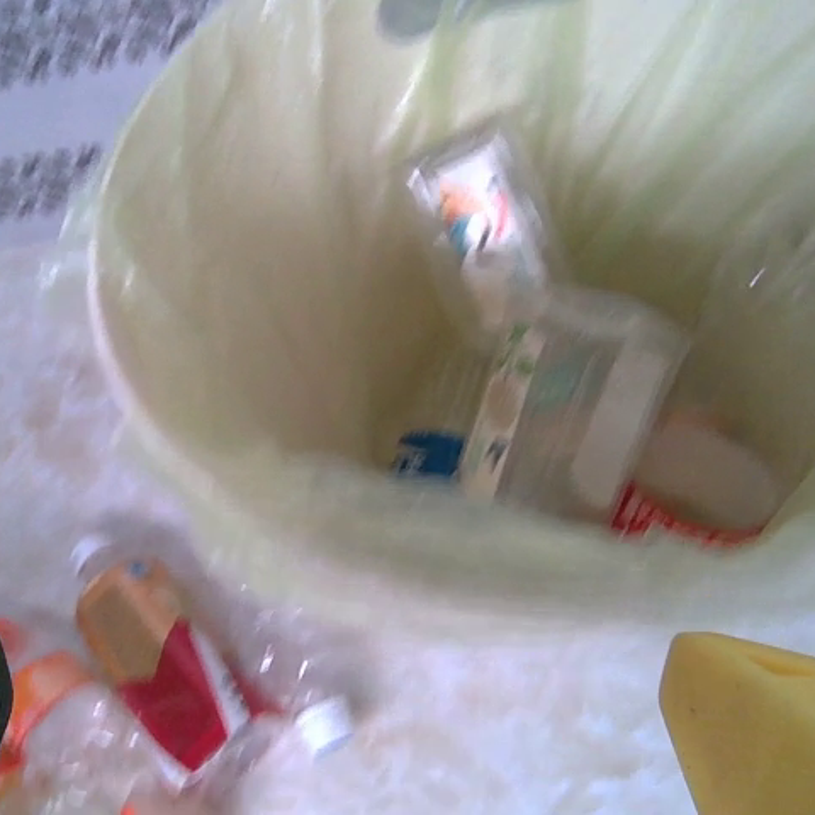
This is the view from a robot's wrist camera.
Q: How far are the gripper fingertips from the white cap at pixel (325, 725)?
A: The gap between the jaw tips and the white cap at pixel (325, 725) is about 30 centimetres.
